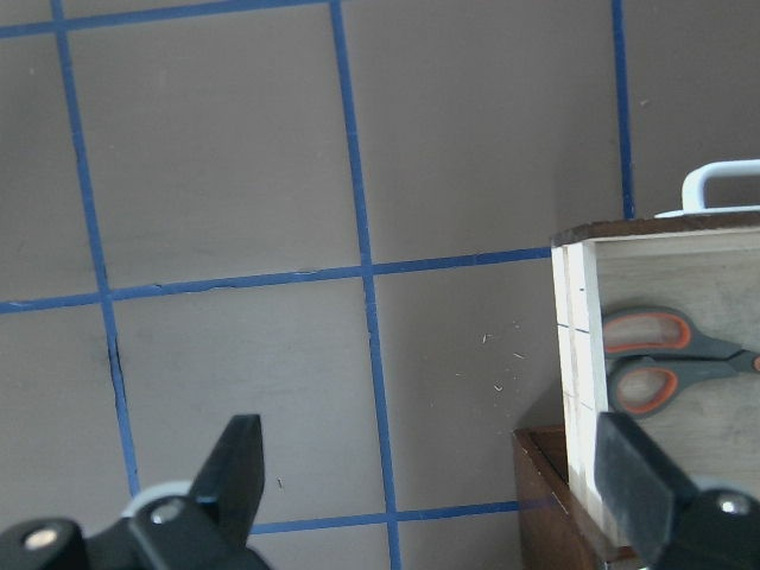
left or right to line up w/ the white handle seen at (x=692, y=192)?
right
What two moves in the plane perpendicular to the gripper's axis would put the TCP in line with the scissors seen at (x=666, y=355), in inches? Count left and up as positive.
(-6.9, -2.2)
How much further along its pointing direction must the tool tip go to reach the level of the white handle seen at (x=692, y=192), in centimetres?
21.4
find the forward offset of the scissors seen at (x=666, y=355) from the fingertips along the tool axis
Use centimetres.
22.2
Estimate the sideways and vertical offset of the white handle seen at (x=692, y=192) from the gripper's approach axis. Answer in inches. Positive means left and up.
(-7.0, 2.1)
